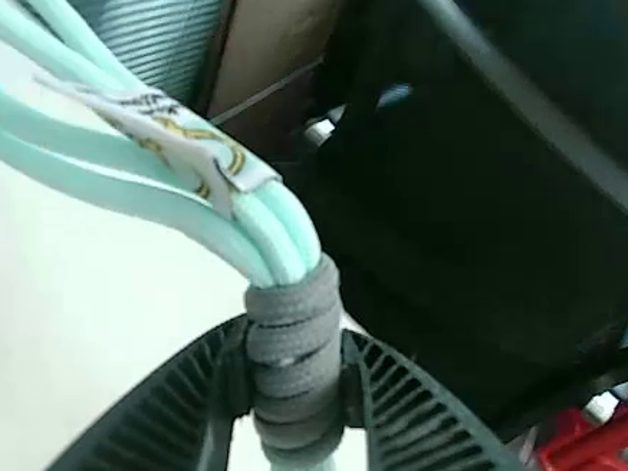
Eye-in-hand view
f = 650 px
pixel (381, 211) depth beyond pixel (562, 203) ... 15.3 centimetres
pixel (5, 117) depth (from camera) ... 12.1 centimetres
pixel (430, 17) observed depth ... 52.8 centimetres
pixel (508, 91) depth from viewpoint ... 52.3 centimetres
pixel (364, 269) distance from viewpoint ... 72.8 centimetres
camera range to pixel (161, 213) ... 11.8 centimetres
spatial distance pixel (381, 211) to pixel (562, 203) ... 21.0 centimetres
